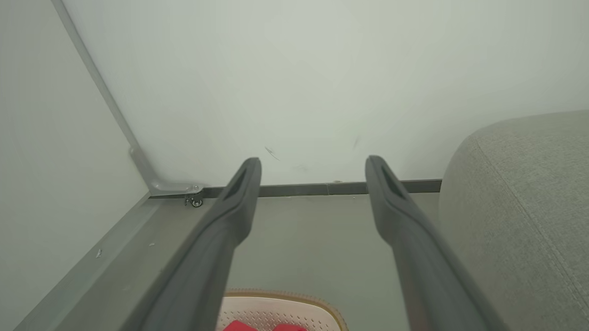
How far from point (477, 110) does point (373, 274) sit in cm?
47.4

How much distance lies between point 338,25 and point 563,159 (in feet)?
1.63

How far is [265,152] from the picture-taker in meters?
0.86

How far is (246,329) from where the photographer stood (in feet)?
1.45

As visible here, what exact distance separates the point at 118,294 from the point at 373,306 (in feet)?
2.26

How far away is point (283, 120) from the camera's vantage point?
0.78 meters

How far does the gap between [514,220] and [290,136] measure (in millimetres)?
602

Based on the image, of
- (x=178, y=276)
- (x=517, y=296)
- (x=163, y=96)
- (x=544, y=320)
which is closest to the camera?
(x=178, y=276)

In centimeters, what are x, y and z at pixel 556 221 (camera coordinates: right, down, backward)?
(25.8, 5.5, -24.4)

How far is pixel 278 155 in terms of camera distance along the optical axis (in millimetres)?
856

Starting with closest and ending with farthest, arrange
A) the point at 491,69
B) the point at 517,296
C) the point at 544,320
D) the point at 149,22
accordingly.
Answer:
the point at 544,320, the point at 517,296, the point at 491,69, the point at 149,22

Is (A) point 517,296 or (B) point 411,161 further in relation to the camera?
(B) point 411,161

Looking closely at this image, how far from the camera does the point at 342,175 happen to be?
0.84 meters

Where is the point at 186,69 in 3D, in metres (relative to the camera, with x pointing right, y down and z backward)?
(-0.305, -0.275, -0.772)

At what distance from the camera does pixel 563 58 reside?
530 mm

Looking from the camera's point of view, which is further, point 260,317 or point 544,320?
point 260,317

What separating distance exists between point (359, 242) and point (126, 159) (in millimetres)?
824

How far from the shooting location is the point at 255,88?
751mm

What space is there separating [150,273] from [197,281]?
0.85 meters

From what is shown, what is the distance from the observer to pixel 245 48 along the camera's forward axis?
69.8 cm

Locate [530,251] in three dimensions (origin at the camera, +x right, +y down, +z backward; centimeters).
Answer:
(23.7, 8.6, -25.0)

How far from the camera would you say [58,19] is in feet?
2.51

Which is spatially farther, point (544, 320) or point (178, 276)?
point (544, 320)
